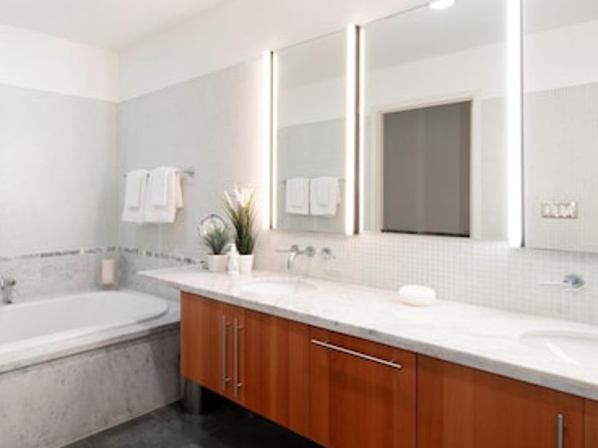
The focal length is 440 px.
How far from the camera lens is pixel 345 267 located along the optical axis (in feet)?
7.39

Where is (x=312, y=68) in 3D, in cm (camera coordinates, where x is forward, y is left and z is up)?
(235, -6, 82)

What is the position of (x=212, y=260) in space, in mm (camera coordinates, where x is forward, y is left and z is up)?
(2524, 522, -215)

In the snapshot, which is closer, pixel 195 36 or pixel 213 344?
pixel 213 344

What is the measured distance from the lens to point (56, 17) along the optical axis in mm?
2768

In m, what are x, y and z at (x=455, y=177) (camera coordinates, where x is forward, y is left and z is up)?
(1.92, -0.63, 0.19)

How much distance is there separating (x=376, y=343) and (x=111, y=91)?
10.1 feet

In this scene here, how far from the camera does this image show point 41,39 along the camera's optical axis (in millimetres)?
3023

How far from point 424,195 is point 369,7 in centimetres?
93

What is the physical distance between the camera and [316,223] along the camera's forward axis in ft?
7.71

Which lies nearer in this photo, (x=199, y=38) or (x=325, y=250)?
(x=325, y=250)

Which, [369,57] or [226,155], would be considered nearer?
[369,57]

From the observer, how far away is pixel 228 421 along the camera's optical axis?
8.06 ft

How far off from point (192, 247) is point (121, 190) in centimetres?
105

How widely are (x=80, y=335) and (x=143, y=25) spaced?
216cm

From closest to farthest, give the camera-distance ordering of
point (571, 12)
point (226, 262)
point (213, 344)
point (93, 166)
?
point (571, 12) < point (213, 344) < point (226, 262) < point (93, 166)

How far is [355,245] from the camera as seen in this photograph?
2219mm

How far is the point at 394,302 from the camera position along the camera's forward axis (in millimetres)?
1858

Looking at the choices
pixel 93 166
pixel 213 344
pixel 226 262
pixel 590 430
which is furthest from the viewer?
pixel 93 166

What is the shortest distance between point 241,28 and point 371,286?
5.62 ft

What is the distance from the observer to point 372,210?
7.08ft

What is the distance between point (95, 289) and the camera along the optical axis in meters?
3.37

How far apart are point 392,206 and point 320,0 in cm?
113
